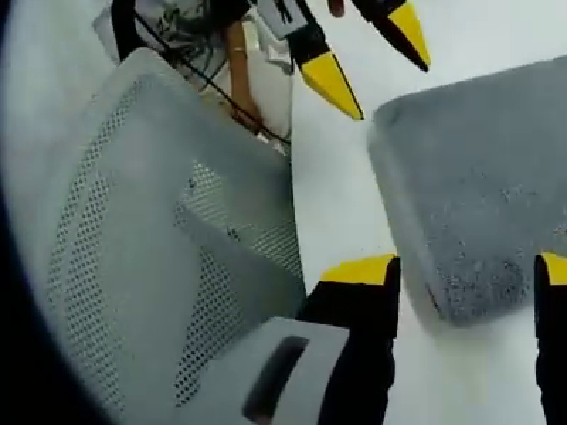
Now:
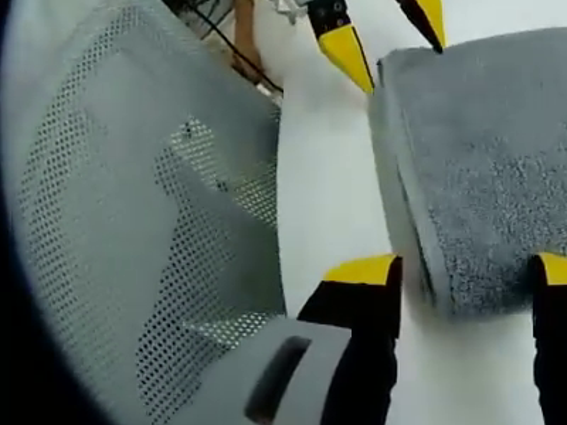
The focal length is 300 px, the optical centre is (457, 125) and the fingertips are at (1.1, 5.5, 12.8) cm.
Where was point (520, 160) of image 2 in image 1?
[504, 188]
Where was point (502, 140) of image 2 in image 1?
[487, 174]
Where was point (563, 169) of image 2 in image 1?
[542, 189]
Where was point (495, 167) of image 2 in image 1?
[482, 195]
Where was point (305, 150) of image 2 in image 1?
[314, 194]
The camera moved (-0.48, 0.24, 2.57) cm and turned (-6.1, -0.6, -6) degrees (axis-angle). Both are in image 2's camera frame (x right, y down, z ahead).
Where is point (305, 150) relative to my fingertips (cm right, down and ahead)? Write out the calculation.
Same point in image 1: (314, 194)
Lens distortion: too large to triangulate
Depth: about 18.1 cm
Right of the camera: about -10.1 cm
Down from the camera: about 1.7 cm
From the fingertips = (right, down, depth) - fingertips = (-10.1, 1.7, 18.1) - (1.1, 5.5, 12.8) = (-11.2, -3.8, 5.3) cm
Is that point where the fingertips would close? no
